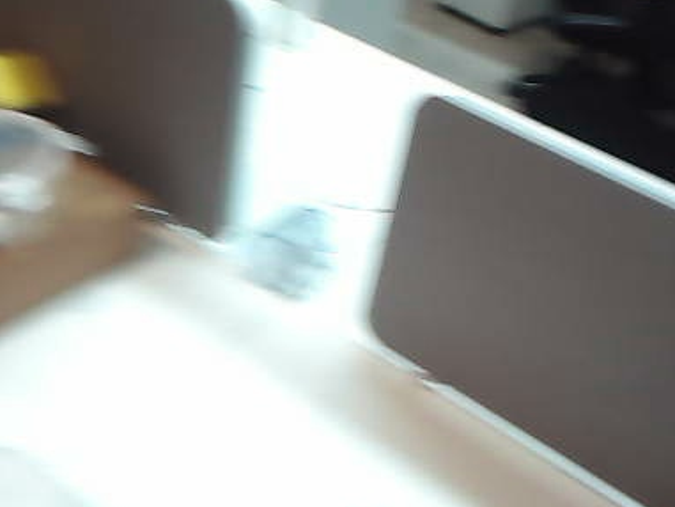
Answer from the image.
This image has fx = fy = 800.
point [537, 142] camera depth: 0.67 metres.
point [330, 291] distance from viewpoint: 1.01 metres.
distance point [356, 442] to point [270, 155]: 0.54 metres.
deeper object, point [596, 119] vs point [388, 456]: Point [596, 119].
